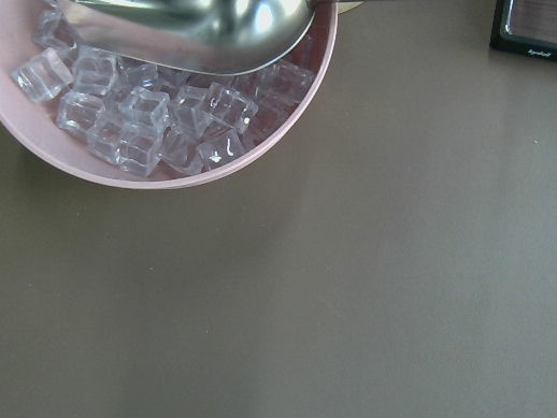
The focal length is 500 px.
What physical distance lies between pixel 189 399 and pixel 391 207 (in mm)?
187

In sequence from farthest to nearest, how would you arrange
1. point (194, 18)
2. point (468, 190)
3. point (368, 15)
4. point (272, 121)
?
point (368, 15), point (468, 190), point (272, 121), point (194, 18)

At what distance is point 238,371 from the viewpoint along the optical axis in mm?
329

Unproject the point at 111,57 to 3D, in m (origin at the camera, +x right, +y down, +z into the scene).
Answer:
(-0.102, -0.092, 0.308)

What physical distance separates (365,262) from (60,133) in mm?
211

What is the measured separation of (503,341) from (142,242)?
253 millimetres

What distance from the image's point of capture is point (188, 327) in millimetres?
334

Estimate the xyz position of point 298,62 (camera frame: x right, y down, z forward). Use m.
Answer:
(0.012, -0.086, 0.295)

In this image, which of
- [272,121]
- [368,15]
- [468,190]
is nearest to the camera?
[272,121]

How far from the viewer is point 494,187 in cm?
34.3

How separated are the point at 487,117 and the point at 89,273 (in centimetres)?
29.9

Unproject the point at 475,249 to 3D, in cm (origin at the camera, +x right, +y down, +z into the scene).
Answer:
(13.5, 2.8, 33.7)

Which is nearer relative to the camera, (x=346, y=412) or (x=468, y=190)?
(x=346, y=412)

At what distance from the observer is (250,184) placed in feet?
1.145

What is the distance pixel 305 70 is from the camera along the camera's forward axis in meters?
0.287

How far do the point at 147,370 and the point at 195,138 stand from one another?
0.157 meters

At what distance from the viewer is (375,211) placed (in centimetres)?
34.3

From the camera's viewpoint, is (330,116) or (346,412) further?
(330,116)

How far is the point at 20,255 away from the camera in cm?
34.6

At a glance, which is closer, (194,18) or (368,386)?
(194,18)

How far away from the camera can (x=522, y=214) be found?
13.38 inches

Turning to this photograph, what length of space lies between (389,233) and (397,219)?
0.44 inches

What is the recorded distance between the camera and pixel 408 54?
36.2cm
